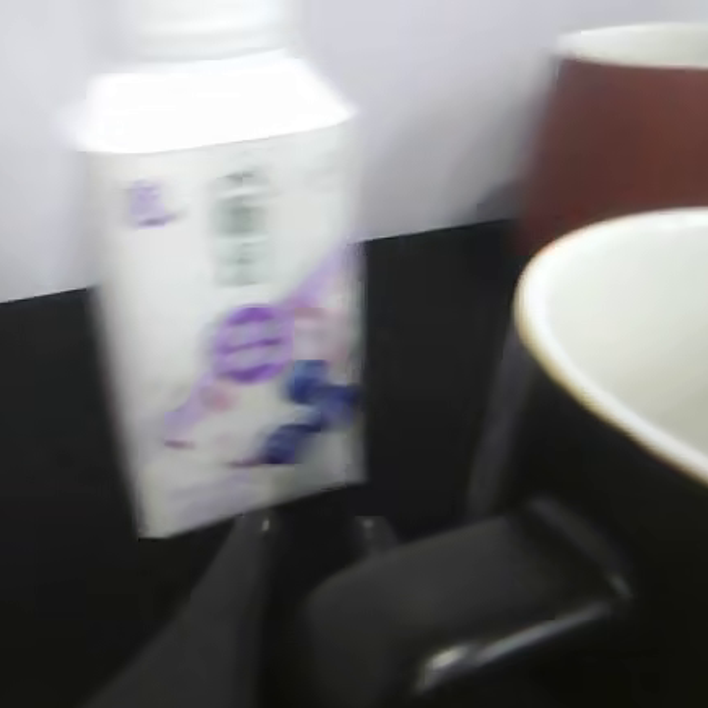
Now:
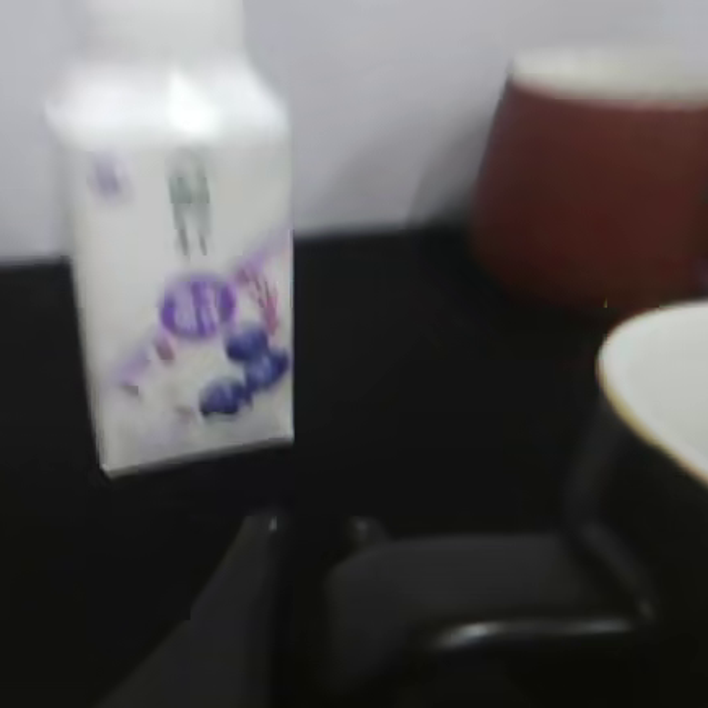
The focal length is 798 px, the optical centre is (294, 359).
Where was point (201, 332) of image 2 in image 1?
[255, 370]
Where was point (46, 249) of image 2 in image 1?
[61, 273]
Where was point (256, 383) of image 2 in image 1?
[321, 422]
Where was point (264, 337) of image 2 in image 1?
[329, 370]
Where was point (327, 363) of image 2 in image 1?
[387, 385]
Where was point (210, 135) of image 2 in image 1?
[258, 142]
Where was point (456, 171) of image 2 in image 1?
[498, 157]
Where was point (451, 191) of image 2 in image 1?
[494, 178]
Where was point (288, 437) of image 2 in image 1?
[361, 478]
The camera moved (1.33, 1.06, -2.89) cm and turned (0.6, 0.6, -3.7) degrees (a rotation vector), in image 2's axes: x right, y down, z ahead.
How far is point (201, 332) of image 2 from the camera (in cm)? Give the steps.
Same point in image 1: (255, 370)
Lens distortion: small
With the camera's turn undone = (255, 370) rotated by (-0.6, -0.6, 3.7) degrees = (246, 376)
Shift in x = 246 - 201 = 45 px
Pixels from centre = 246 - 294 = -48 px
Depth = (focal length * move right - pixels from centre * move ahead) / shift = (798 * 1.33 - (-48) * (-2.89)) / 45 = (1061.34 - 138.72) / 45 = 922.62 / 45 = 20.5 cm
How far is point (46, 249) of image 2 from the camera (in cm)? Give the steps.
Same point in image 1: (61, 273)
Lens distortion: small
With the camera's turn undone = (61, 273) rotated by (-0.6, -0.6, 3.7) degrees = (58, 266)
Shift in y = 266 - 249 = 17 px
Pixels from centre = 266 - 359 = -93 px
Depth = (focal length * move down - pixels from centre * move ahead) / shift = (798 * 1.06 - (-93) * (-2.89)) / 17 = (845.88 - 268.77) / 17 = 577.11 / 17 = 33.9 cm
